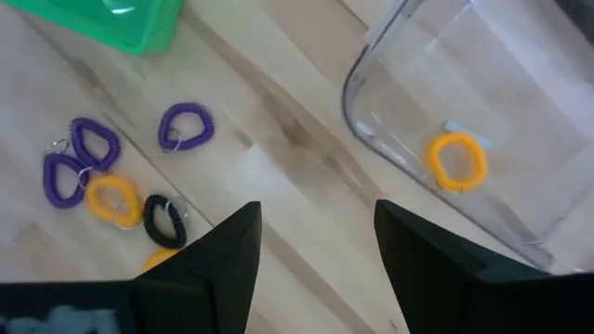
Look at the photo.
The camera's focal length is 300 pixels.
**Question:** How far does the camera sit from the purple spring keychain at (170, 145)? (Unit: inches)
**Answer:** I'd estimate 11.1 inches.

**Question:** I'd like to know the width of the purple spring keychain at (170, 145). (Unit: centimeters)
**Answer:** Maybe 5.1 centimeters.

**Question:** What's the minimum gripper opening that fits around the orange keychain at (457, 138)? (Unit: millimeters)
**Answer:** Approximately 51 millimeters.

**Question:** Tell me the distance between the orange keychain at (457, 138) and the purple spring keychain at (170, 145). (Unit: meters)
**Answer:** 0.264 meters or so.

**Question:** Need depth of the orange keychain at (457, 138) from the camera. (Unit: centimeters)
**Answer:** That's 27.2 centimeters.

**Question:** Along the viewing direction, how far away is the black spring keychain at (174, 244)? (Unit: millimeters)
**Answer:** It's roughly 293 millimeters from the lens.

